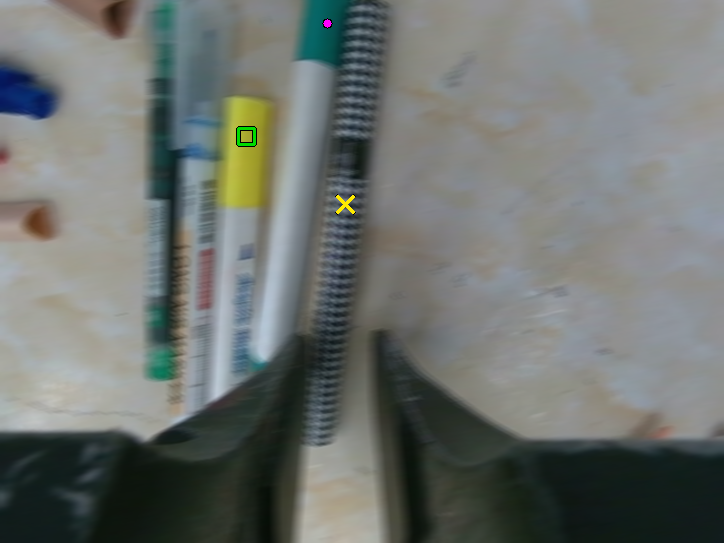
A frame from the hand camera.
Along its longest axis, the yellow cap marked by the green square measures 30 millimetres.
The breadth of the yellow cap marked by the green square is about 13 millimetres.
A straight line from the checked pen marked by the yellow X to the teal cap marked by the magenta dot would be 47 millimetres long.
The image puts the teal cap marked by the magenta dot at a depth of 127 millimetres.
